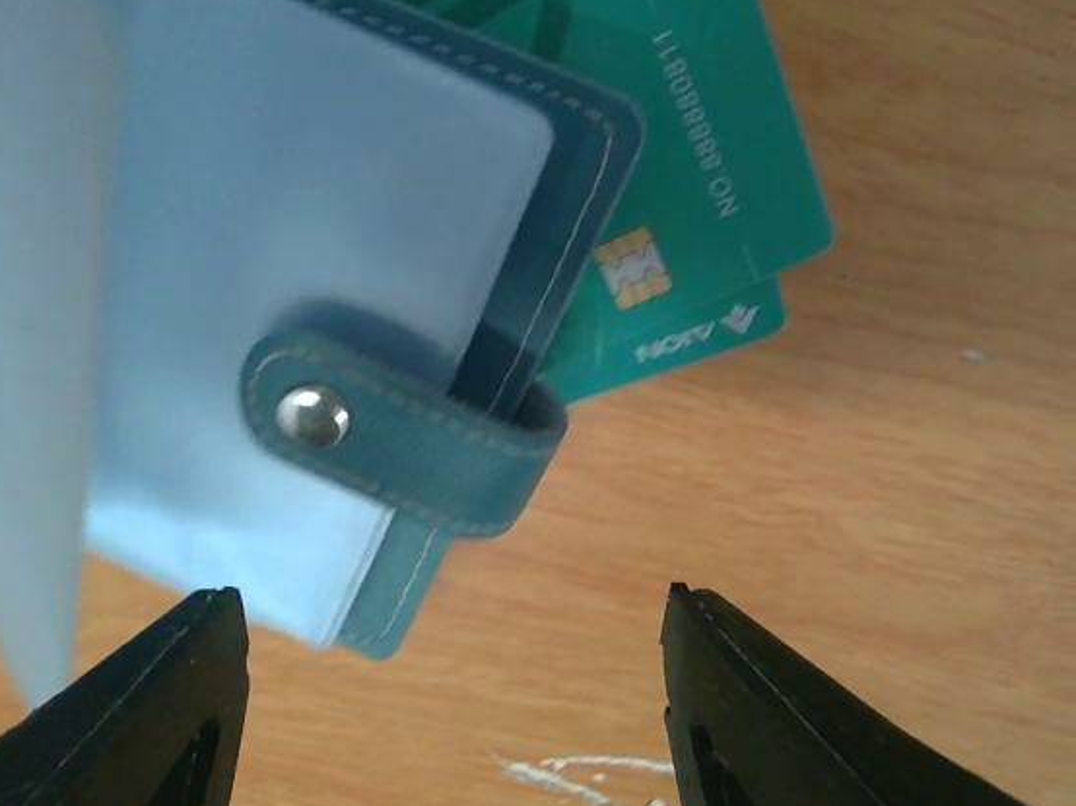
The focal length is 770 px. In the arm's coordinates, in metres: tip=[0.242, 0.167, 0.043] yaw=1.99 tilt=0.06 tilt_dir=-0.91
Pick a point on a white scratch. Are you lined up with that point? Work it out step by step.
White scratch: pixel (591, 783)
Spot straight below the gripper: (459, 559)
Gap right in the picture ≈ 0.028 m
Gap up in the picture ≈ -0.089 m
Picture right, in the arm's axes = (cos(yaw), sin(yaw)) = (cos(1.99), sin(1.99)) = (-0.407, 0.913)
Picture up, in the arm's axes = (-sin(yaw), cos(yaw)) = (-0.913, -0.407)
Move = gap right × picture right + gap up × picture up = 0.028 × (-0.407, 0.913) + (-0.089) × (-0.913, -0.407) = (0.070, 0.062) m
Goal = tip + move = (0.242, 0.167) + (0.070, 0.062) = (0.312, 0.229) m
Distance to move = √(0.070² + 0.062²) = 0.094 m
Lined up (within 0.02 m)? 0.094 ≥ 0.02, so no
